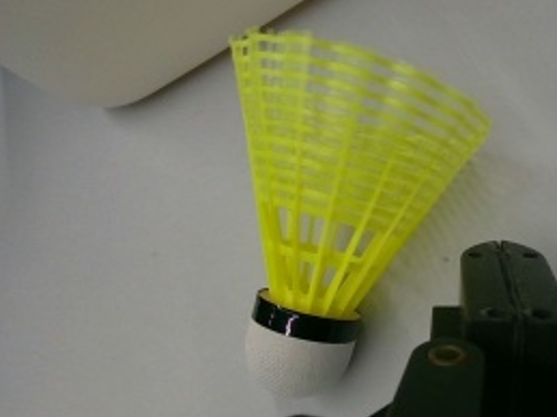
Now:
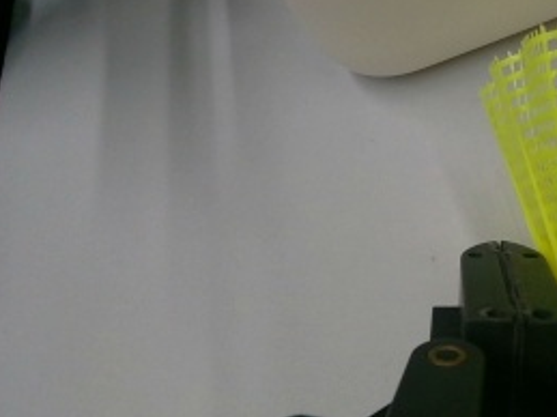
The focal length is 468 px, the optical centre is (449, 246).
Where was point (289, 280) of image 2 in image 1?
[46, 295]
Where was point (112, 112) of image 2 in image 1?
out of view
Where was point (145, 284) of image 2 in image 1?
out of view
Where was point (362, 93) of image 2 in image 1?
[110, 122]
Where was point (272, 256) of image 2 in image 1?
[33, 277]
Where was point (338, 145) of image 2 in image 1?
[89, 171]
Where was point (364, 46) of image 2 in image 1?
[76, 84]
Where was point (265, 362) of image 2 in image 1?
[24, 366]
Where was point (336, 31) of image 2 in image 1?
[42, 75]
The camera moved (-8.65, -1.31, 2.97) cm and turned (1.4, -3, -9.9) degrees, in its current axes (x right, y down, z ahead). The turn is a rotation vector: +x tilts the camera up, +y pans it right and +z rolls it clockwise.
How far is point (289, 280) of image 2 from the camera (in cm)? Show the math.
Same point in image 1: (46, 295)
Lens distortion: small
With the camera's turn undone = (46, 295) rotated by (-1.4, 3, 9.9) degrees = (83, 239)
Parallax in x = 83 - 289 = -206 px
Pixels from centre = 83 - 449 = -366 px
Depth = (focal length * move right - pixels from centre * move ahead) / parallax = (468 * (-8.65) - (-366) * 2.97) / (-206) = (-4048.2 - (-1087.02)) / (-206) = -2961.18 / (-206) = 14.4 cm
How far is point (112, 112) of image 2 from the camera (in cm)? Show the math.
Same point in image 1: out of view, so can't triangulate
Depth by eye ~ 19.7 cm
